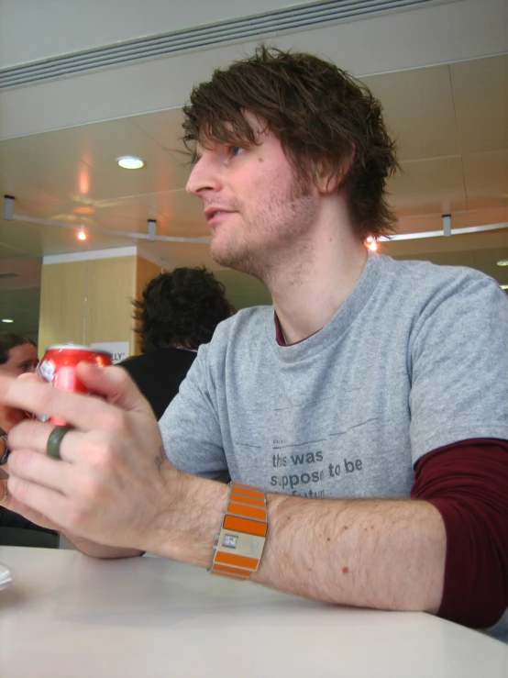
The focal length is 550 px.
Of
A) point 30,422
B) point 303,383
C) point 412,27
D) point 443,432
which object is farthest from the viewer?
point 412,27

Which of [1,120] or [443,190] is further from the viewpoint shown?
[443,190]

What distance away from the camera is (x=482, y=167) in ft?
11.9

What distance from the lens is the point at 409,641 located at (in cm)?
44

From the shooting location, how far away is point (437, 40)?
7.97ft

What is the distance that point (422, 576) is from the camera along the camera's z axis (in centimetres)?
52

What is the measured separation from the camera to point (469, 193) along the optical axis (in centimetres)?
406

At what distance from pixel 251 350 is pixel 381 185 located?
52cm

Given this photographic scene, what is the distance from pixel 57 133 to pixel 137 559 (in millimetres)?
3045

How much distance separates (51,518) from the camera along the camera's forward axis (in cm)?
49

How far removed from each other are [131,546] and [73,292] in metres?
5.46

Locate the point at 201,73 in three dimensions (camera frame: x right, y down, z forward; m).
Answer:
(-0.26, -1.30, 2.68)

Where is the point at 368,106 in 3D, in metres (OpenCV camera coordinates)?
(0.26, -0.53, 1.25)

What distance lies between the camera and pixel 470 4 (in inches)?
87.8

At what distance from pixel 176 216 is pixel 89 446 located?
4.33 metres

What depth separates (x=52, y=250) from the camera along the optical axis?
5.60 meters

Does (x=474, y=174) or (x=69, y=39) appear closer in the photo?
(x=69, y=39)

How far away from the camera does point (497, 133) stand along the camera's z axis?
3.14 m

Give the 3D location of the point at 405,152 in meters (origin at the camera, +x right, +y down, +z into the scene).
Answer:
(0.94, -1.15, 3.39)

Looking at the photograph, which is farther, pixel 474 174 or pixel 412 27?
pixel 474 174

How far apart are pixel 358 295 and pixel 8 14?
2414 mm

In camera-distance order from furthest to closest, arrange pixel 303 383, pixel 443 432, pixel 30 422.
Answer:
pixel 303 383
pixel 443 432
pixel 30 422

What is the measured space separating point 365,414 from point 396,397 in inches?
2.2
